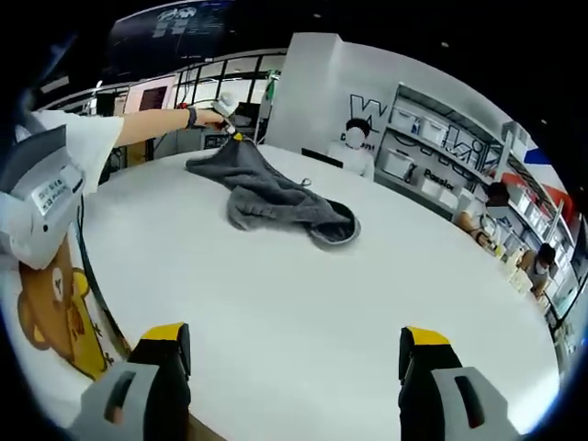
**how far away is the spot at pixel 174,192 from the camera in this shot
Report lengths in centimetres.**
42.6 centimetres

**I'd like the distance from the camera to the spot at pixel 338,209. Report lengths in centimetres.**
46.8 centimetres

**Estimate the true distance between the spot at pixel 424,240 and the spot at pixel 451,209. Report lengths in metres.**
1.720 metres

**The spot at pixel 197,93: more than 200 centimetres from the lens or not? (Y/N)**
Y

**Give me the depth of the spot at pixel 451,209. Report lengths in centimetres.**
160.9 centimetres

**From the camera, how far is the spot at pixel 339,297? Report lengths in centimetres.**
27.6 centimetres

